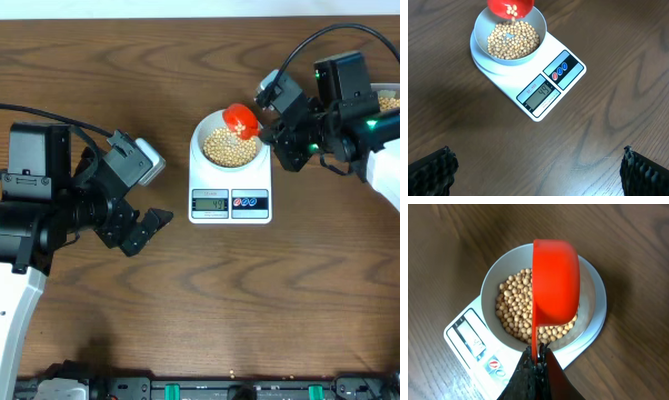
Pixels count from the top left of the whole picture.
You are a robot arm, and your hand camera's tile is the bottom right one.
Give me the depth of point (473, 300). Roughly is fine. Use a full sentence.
Looking through the camera, point (473, 300) is about 28 cm away.
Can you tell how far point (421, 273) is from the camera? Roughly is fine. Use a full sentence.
The camera sees point (421, 273) at a depth of 30 cm.
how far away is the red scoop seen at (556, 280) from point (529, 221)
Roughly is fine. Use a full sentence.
The distance of point (529, 221) from the red scoop seen at (556, 280) is about 24 cm.
